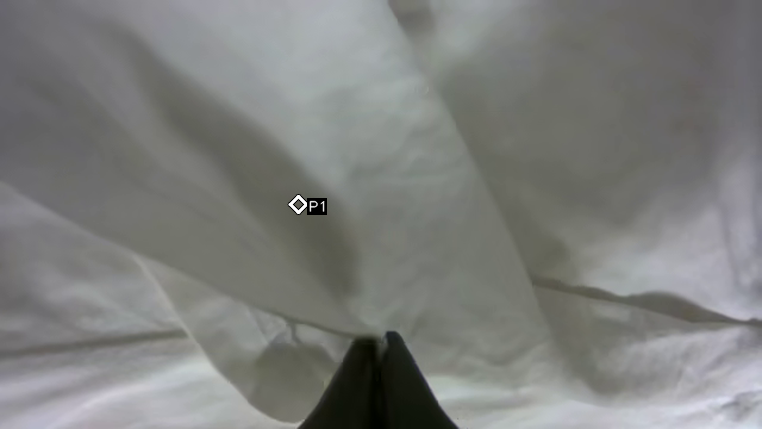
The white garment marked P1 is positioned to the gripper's left.
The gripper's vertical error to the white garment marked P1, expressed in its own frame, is 33 mm up.
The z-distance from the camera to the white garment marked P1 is 96 mm.
